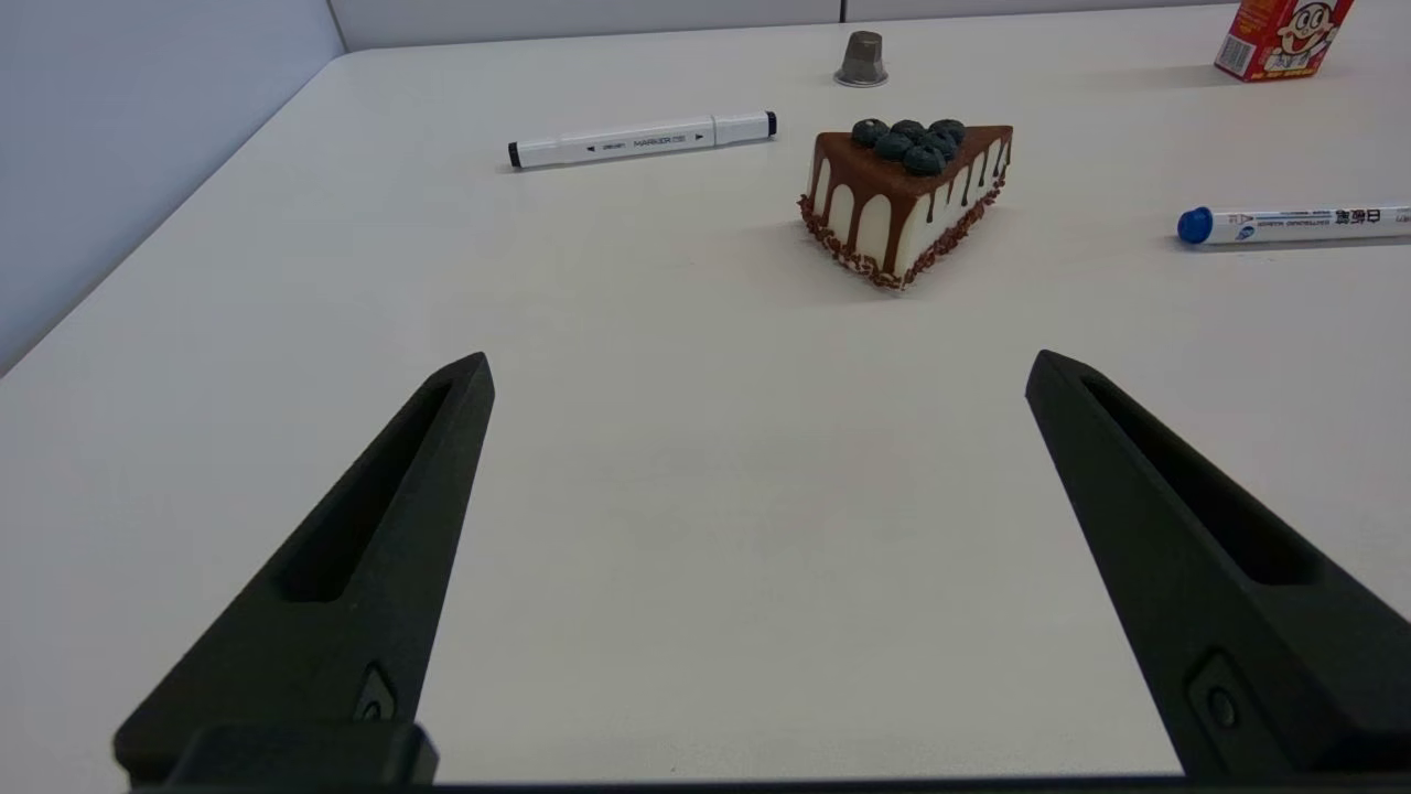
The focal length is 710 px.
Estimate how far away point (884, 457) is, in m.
0.23
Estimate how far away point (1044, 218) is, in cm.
33.8
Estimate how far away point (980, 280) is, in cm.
30.3
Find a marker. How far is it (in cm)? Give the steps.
Location: (708, 130)
Opposite edges: (510, 154), (776, 123)
Span in the image = √((776 - 510)² + (154 - 123)²) = 268 px
True span ≈ 15.1 cm
Depth = focal length · true span / span in the image = 710 · 15.1 / 268 = 40.0 cm
